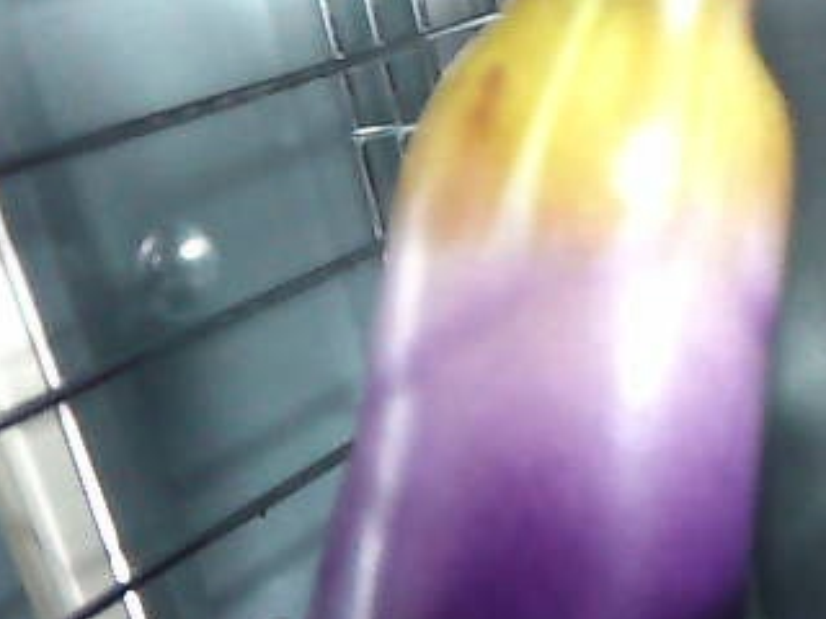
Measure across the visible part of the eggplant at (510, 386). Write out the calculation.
Real size ~ 3.4 cm
Opposite edges: (369, 373), (759, 410)
Size in pixels = sqrt((759 - 369)**2 + (410 - 373)**2) = 392 px
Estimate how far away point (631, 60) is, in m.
0.097
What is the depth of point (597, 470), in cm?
9.3
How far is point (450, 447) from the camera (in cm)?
9.4
